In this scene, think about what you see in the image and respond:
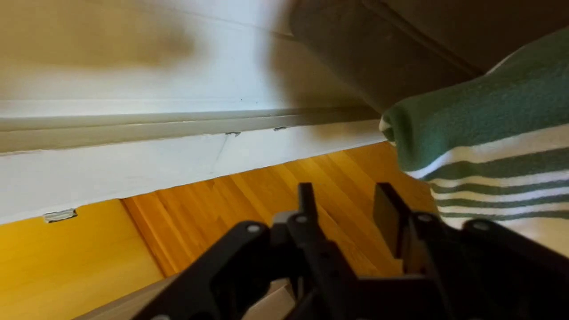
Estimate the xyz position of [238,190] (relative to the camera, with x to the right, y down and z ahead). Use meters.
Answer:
(-0.222, 0.131, 1.501)

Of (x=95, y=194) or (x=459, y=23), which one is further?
(x=95, y=194)

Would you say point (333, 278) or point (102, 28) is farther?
point (102, 28)

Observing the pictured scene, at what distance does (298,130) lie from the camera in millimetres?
432

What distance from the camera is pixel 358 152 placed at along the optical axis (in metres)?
1.075

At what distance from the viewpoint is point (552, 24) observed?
174mm

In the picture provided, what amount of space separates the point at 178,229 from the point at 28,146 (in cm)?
178.4

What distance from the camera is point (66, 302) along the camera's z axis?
1.615 meters

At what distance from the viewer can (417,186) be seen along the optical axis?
0.952 metres

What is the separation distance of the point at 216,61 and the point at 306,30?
0.090 meters

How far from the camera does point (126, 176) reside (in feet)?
0.967

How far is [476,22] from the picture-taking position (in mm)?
198

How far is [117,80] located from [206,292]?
22.3 cm

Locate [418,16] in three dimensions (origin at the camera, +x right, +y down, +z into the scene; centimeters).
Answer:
(9.1, -10.1, 22.7)

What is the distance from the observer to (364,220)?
1087mm

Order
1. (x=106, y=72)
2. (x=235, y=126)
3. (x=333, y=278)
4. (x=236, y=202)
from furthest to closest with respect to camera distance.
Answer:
(x=236, y=202) → (x=235, y=126) → (x=106, y=72) → (x=333, y=278)

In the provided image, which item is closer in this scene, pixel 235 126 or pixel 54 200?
pixel 54 200

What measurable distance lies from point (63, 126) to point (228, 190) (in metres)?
1.318

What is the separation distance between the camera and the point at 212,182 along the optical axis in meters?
1.624

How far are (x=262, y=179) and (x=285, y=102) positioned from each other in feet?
3.224

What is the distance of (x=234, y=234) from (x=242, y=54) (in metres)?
0.243

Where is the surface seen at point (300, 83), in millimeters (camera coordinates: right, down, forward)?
(18, -100, 418)

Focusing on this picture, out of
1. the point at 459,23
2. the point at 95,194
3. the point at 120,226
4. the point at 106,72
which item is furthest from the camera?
the point at 120,226
